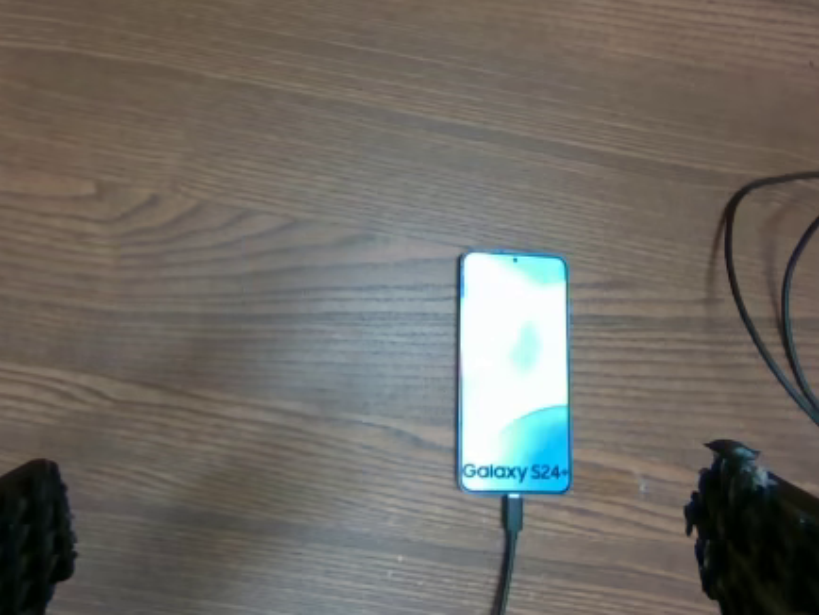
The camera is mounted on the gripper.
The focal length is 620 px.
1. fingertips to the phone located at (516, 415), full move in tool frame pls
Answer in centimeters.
Right: 9.9 cm / down: 18.5 cm / forward: 24.8 cm.
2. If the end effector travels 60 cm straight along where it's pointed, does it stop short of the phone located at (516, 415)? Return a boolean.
False
